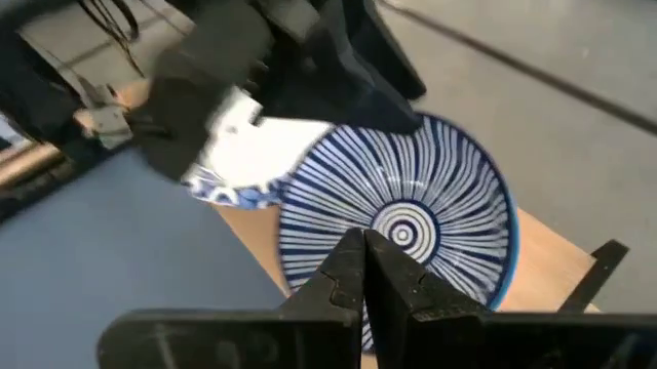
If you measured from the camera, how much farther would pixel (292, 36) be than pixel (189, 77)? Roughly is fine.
Depth difference is 2 cm.
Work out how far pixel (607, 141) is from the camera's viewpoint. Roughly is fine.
Pixel (607, 141) sits about 128 cm away.
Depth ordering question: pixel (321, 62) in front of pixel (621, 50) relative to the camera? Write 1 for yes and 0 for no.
1
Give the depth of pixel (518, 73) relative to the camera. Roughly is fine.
Pixel (518, 73) sits about 154 cm away.
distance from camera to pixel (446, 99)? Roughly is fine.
Approximately 151 cm.
